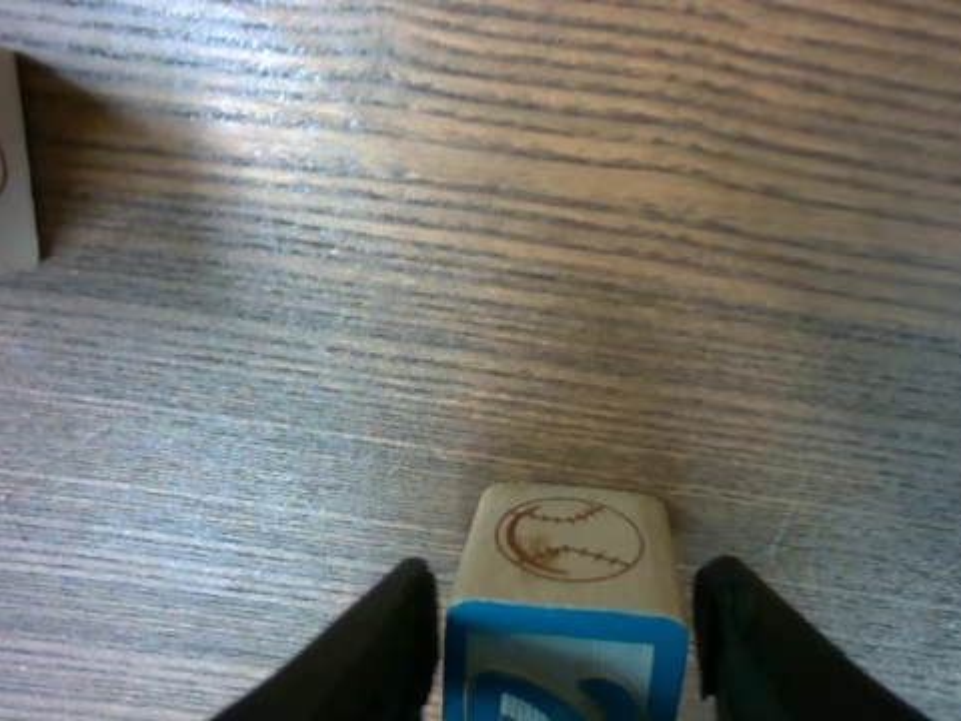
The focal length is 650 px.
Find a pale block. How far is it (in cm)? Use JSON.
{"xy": [567, 639], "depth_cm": 7.9}
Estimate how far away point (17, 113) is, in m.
0.090
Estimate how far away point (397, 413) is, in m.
0.103
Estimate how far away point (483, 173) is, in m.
0.092
